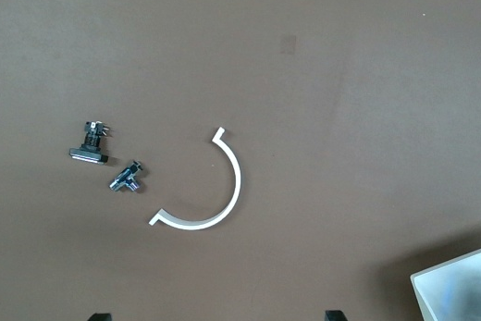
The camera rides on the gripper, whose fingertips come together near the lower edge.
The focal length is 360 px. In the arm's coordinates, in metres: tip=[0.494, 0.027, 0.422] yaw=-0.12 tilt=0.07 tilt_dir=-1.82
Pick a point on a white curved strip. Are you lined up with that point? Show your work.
White curved strip: at (163, 215)
Where the gripper would land: (239, 181)
Gap right in the image: about -0.126 m
Gap up in the image: about -0.052 m
Image right, in the arm's axes = (cos(yaw), sin(yaw)) = (cos(-0.12), sin(-0.12)) = (0.993, -0.120)
Image up, in the arm's axes = (-sin(yaw), cos(yaw)) = (0.120, 0.993)
Move = gap right * image right + gap up * image up = -0.126 * (0.993, -0.120) + (-0.052) * (0.120, 0.993) = (-0.131, -0.037) m
Goal = tip + move = (0.494, 0.027) + (-0.131, -0.037) = (0.363, -0.010) m
Length of the move = sqrt((-0.131)^2 + (-0.037)^2) = 0.136 m
Lined up (within 0.02 m)? 0.136 >= 0.02, so no
